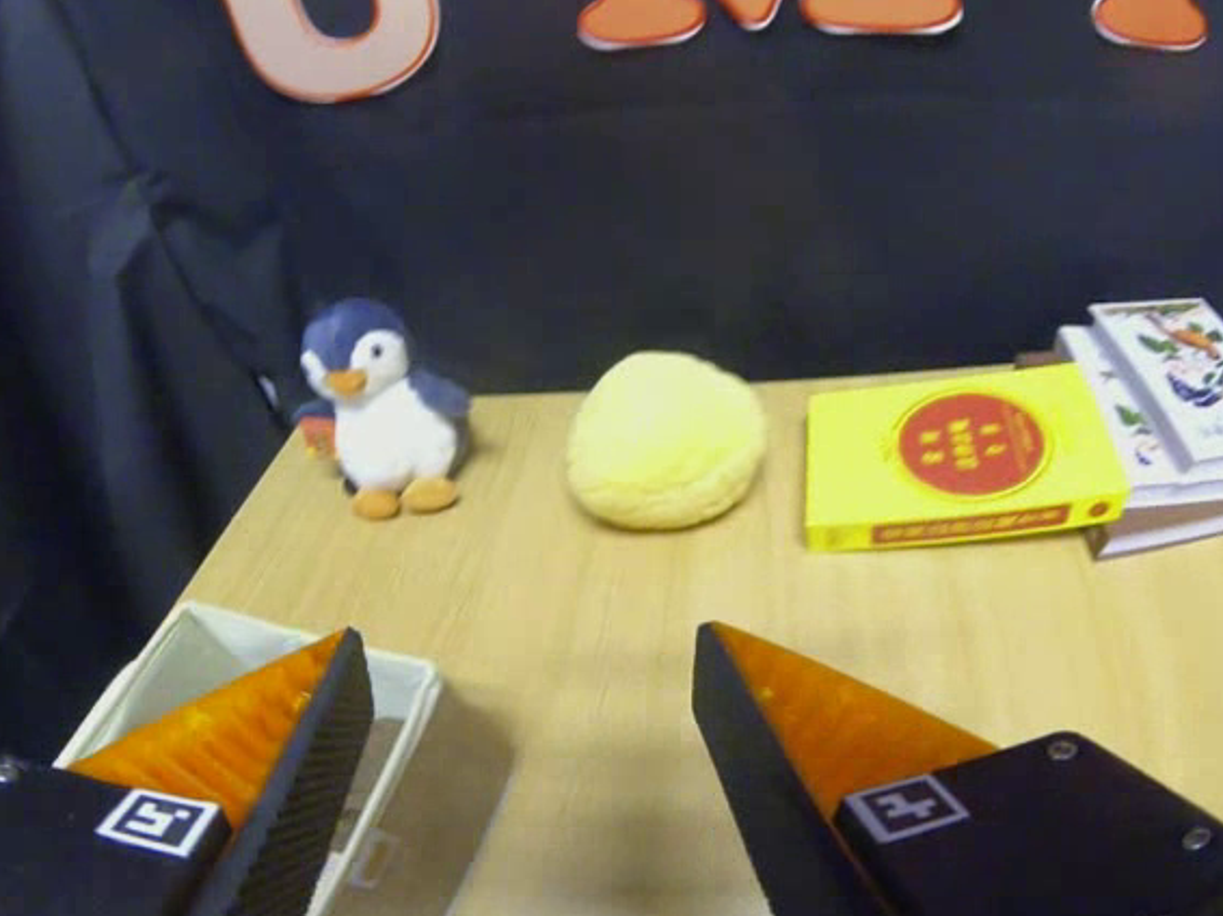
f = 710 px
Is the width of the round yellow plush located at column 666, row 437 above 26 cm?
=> no
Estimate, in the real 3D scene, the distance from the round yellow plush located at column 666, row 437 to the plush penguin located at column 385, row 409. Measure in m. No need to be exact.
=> Looks like 0.26 m.
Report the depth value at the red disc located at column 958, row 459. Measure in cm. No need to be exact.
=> It's 48 cm away.
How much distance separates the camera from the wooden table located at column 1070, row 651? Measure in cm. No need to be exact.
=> The depth is 35 cm.
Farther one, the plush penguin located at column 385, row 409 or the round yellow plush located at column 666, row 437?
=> The plush penguin is farther.
